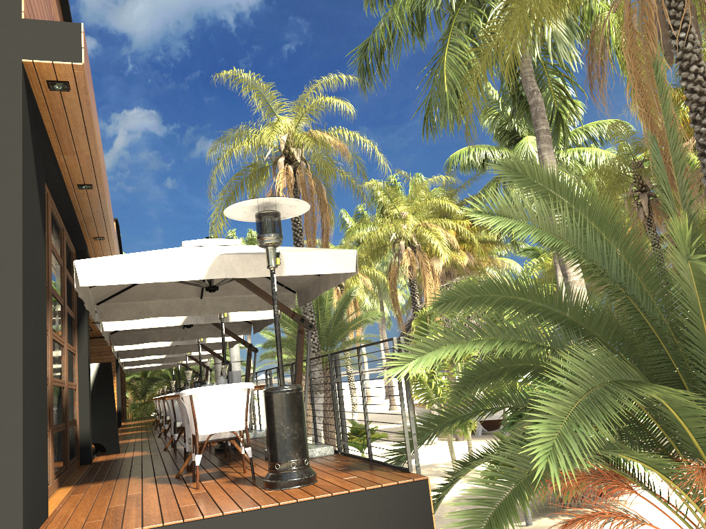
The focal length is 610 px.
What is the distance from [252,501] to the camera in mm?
4034

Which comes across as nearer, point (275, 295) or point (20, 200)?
point (20, 200)

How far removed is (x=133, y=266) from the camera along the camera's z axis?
16.3 feet

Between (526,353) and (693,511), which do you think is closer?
(693,511)

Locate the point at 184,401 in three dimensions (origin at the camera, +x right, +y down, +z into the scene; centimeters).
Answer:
(-142, 125, 514)

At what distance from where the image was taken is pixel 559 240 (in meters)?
4.43

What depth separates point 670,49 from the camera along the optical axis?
25.3 feet

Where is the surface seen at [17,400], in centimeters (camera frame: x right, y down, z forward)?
(-195, 86, 355)

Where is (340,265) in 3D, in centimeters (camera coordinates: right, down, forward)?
(-11, 12, 555)

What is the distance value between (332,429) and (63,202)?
636 inches

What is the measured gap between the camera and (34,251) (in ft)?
13.7

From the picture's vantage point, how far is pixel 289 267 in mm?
5392

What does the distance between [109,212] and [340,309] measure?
1402 cm

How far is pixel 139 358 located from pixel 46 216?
30.0ft

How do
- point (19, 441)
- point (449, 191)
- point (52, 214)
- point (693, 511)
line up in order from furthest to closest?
point (449, 191), point (52, 214), point (693, 511), point (19, 441)

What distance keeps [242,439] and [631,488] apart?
329 cm

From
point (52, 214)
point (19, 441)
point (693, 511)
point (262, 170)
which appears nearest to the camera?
point (19, 441)

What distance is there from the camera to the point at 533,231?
432cm

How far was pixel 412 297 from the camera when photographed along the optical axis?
884 inches

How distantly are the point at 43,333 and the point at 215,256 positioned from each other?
4.70 ft

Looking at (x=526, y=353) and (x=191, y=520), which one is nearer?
(x=191, y=520)

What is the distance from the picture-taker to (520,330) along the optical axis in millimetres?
4736

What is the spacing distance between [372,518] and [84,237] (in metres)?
6.00
